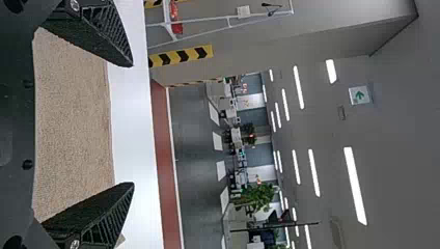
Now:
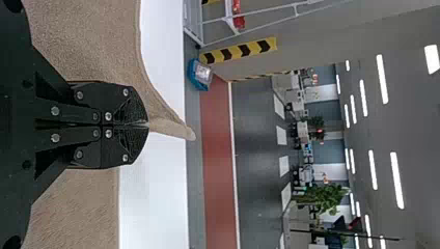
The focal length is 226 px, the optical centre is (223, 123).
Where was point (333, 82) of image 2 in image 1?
[260, 91]
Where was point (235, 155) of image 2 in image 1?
[175, 159]
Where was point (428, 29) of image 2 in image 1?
[326, 47]
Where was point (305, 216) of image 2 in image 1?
[242, 216]
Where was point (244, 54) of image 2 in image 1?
[182, 59]
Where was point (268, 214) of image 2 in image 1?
[209, 218]
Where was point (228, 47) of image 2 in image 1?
[167, 52]
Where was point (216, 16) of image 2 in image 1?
[156, 20]
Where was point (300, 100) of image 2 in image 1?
[233, 107]
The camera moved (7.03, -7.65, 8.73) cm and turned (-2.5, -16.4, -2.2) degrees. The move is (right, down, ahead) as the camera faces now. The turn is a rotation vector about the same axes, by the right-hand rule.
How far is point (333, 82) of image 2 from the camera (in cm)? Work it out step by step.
Same point in image 1: (260, 91)
Lens distortion: small
Corrected for the turn = (260, 91) rotated by (2.5, 16.4, 2.2) degrees = (334, 80)
Parallax in y = 80 - 82 = -2 px, too small to triangulate
Estimated depth ≈ 1208.4 cm
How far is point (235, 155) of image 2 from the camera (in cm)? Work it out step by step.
Same point in image 1: (175, 159)
Lens distortion: small
Corrected for the turn = (175, 159) rotated by (2.5, 16.4, 2.2) degrees = (239, 148)
Parallax in y = 148 - 155 = -7 px, too small to triangulate
Estimated depth ≈ 325.6 cm
